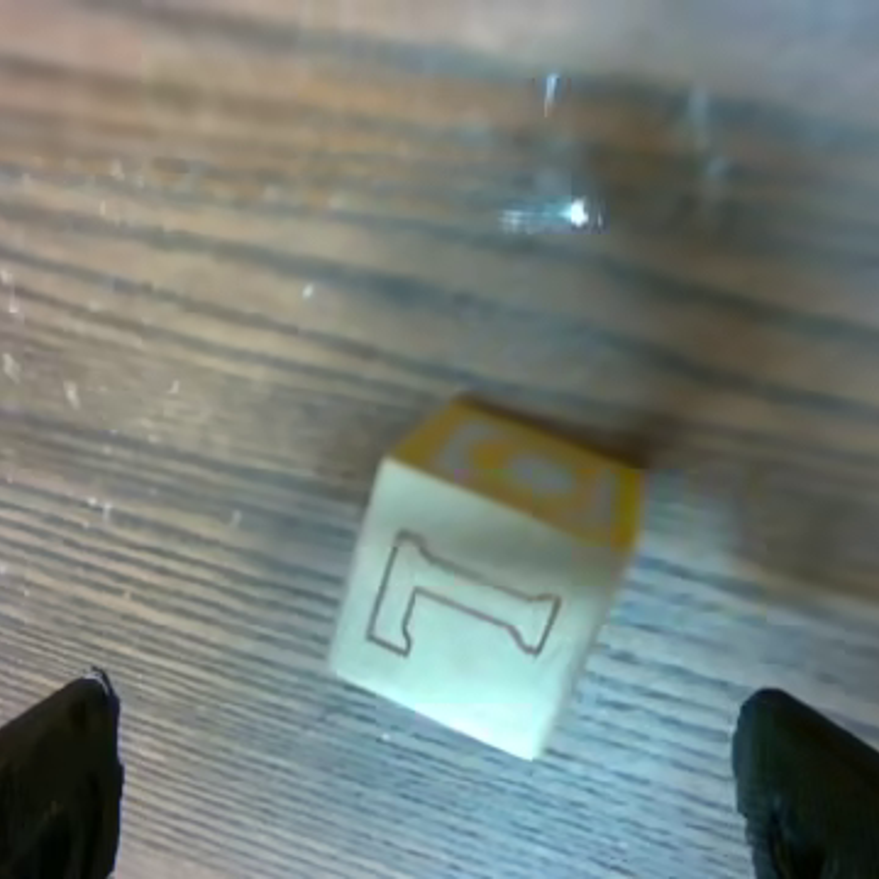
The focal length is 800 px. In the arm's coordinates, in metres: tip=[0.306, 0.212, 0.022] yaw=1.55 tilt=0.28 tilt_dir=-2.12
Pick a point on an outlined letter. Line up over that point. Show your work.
Outlined letter: at (491, 587)
Spot straight below the gripper: (450, 715)
Error right in the image ≈ 0.006 m
Error up in the image ≈ 0.018 m
Image right, in the arm's axes = (cos(yaw), sin(yaw)) = (cos(1.55), sin(1.55)) = (0.021, 1.000)
Image up, in the arm's axes = (-sin(yaw), cos(yaw)) = (-1.000, 0.021)
Move = error right × image right + error up × image up = 0.006 × (0.021, 1.000) + 0.018 × (-1.000, 0.021) = (-0.018, 0.006) m
New position = tip + move = (0.306, 0.212) + (-0.018, 0.006) = (0.288, 0.218) m
Length of the move = √((-0.018)² + 0.006²) = 0.019 m
Lined up before the move (within 0.02 m)? 0.019 < 0.02, so yes
